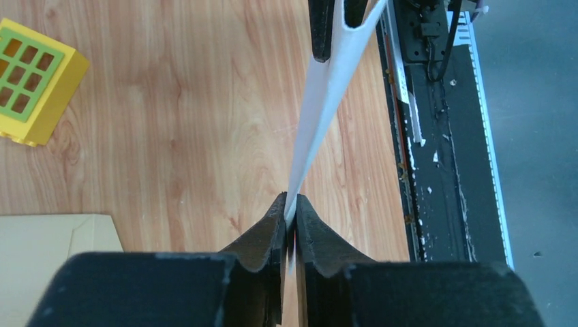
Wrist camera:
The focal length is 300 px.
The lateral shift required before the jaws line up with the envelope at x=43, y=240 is 24.3 cm left.
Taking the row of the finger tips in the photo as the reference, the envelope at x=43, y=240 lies below it.
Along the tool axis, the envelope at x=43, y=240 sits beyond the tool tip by 4.1 cm.
